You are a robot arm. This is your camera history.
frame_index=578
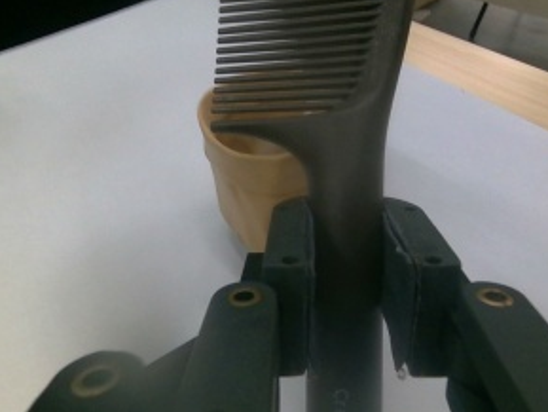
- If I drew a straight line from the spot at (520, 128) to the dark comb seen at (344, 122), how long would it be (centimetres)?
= 24.5
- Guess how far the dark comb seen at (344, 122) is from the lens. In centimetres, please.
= 8.1
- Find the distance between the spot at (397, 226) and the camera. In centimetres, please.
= 8.5
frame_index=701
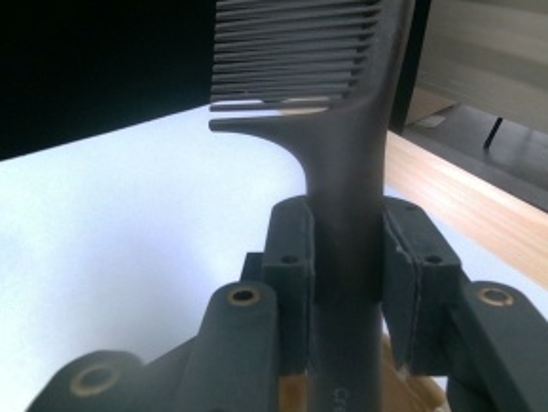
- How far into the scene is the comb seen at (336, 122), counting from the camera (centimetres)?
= 8.6
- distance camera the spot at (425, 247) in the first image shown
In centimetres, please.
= 7.6
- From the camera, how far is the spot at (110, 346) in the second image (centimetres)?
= 23.5
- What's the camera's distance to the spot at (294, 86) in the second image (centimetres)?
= 9.0
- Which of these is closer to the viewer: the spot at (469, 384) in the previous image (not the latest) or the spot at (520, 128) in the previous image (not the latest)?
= spot at (469, 384) in the previous image (not the latest)
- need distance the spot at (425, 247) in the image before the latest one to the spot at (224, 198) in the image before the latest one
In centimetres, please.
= 14.1
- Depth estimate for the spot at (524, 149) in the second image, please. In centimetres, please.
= 168.7
